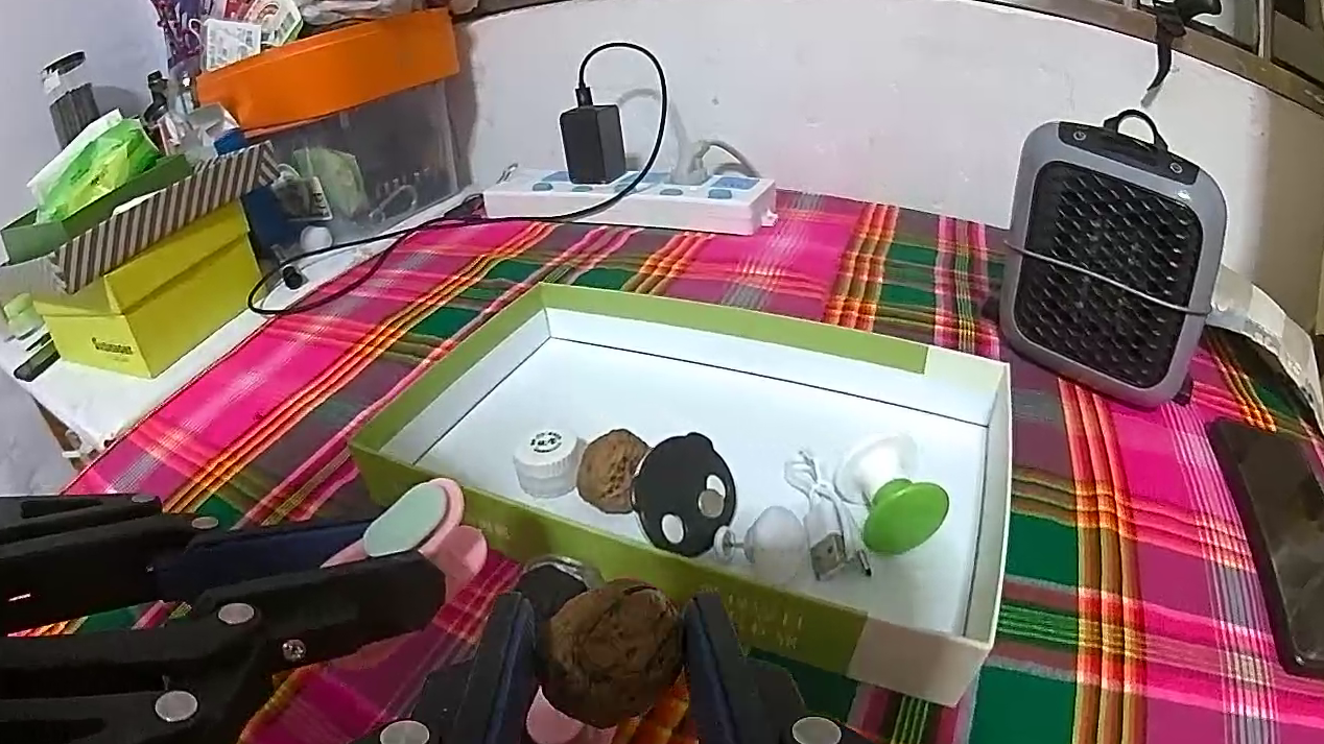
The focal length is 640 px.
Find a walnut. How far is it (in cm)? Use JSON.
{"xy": [611, 469], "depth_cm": 22.8}
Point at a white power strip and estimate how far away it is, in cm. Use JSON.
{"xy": [631, 194], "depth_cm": 47.8}
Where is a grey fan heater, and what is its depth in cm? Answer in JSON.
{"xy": [1113, 253], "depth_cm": 22.1}
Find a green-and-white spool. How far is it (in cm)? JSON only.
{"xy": [903, 495], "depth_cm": 19.1}
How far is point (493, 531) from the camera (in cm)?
22.2
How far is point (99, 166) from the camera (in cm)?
41.7
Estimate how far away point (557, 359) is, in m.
0.333
